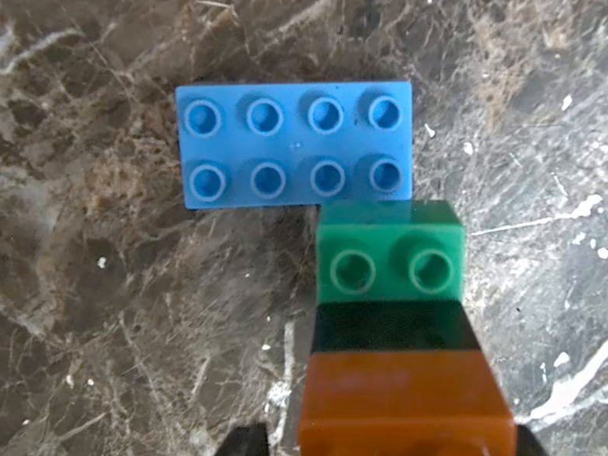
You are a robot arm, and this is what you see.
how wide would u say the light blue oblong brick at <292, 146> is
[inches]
1.2 inches

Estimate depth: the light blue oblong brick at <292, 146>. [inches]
5.6 inches

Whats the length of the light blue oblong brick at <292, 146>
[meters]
0.063 meters

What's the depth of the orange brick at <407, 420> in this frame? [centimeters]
7.4 centimeters

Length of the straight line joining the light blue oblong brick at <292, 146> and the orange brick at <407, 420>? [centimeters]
8.4 centimeters

